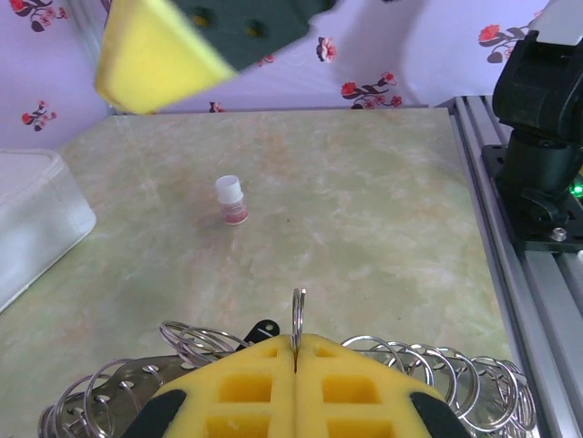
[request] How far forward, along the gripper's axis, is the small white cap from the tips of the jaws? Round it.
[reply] 0.28 meters.
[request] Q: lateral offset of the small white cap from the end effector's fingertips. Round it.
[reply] 0.07 meters to the left.
